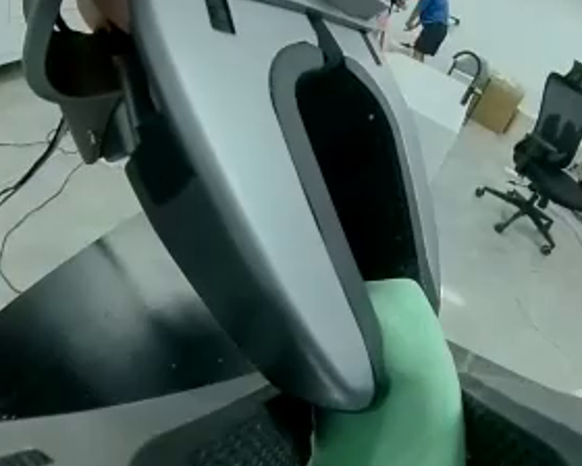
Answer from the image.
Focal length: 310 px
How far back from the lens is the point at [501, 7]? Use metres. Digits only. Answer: 3.059
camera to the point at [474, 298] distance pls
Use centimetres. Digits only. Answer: 130.8
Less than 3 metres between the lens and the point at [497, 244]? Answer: yes
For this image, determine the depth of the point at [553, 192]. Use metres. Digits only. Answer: 1.394
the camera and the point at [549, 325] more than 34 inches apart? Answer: yes
